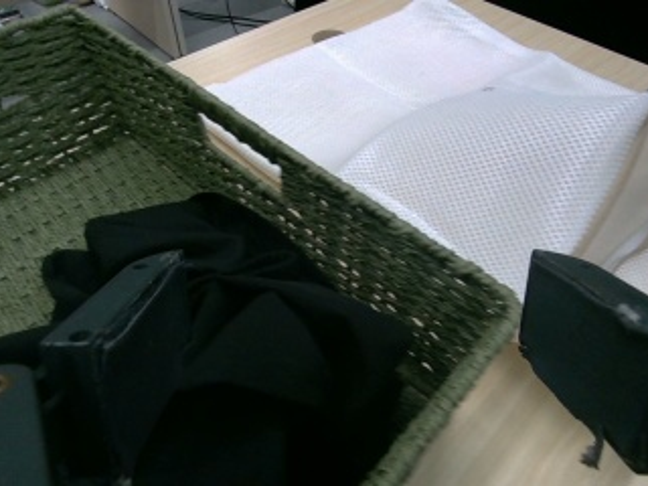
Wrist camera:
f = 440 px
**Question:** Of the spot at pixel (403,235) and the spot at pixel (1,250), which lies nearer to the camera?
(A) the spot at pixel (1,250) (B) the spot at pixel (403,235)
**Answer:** (B) the spot at pixel (403,235)

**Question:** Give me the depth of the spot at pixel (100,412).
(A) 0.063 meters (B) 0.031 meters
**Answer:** (A) 0.063 meters

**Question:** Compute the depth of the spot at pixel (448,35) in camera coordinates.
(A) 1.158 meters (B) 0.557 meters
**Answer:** (B) 0.557 meters

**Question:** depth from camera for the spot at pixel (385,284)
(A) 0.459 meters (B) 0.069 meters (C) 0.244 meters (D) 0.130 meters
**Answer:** (C) 0.244 meters

